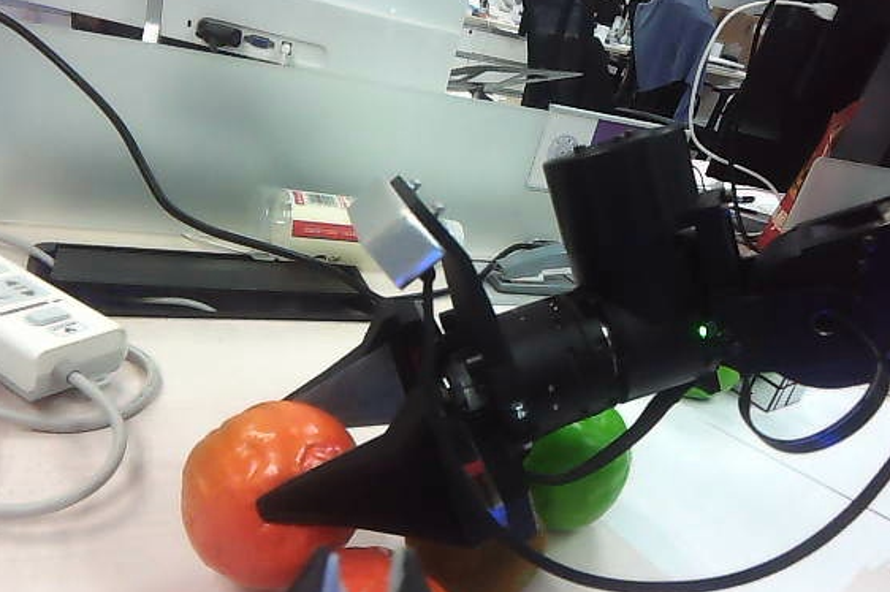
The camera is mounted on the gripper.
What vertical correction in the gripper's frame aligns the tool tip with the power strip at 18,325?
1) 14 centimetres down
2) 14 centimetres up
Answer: 1
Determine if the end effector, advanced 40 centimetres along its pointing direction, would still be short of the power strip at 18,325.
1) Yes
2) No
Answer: 2
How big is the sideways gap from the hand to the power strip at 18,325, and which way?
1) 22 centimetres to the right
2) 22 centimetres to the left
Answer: 2
